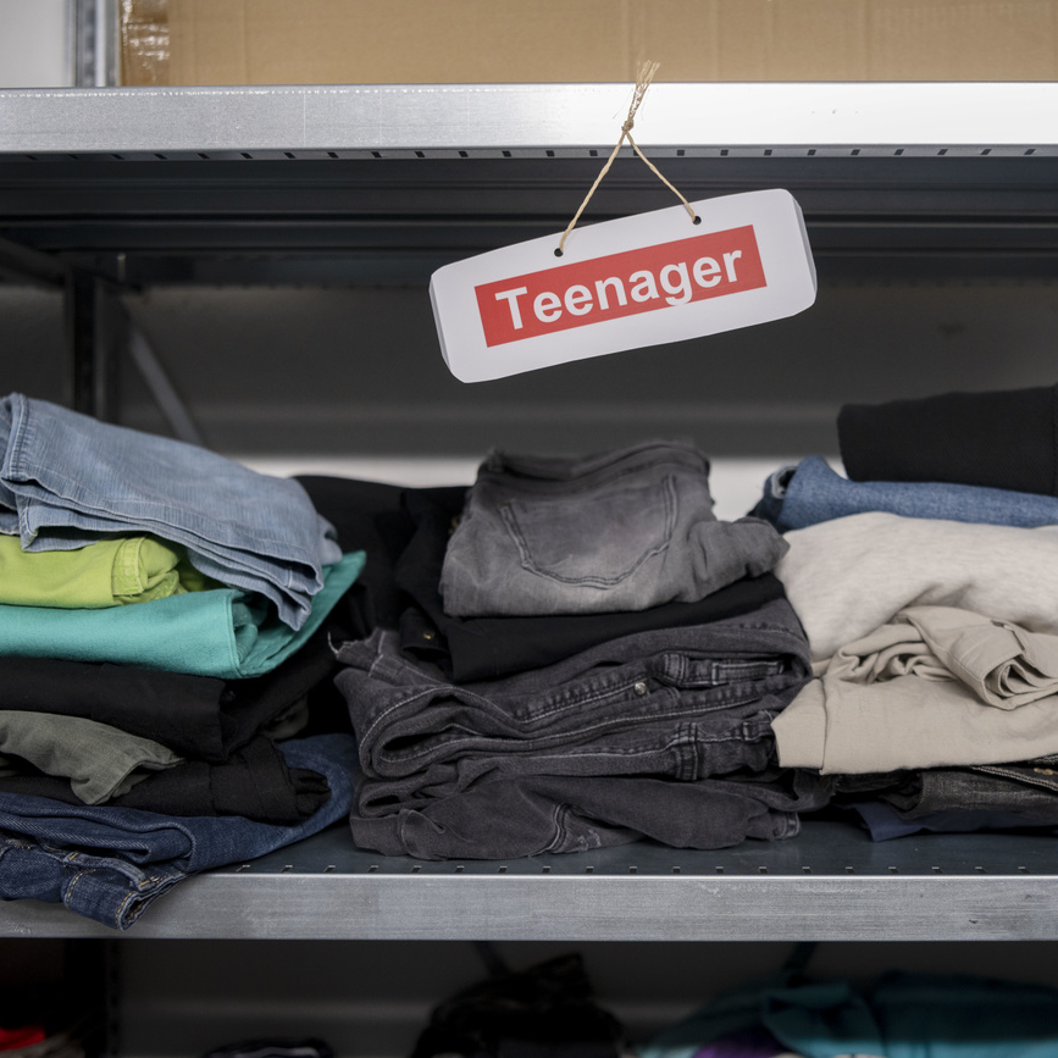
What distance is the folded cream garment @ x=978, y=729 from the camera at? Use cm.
74.9 cm.
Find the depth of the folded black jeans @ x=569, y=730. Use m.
0.785 m.
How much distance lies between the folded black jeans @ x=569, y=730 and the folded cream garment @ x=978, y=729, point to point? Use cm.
26.5 cm.
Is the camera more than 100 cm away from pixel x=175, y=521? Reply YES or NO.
NO.
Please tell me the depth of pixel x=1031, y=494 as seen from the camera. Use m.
0.878 m.
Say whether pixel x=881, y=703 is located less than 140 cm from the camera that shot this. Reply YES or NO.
YES.
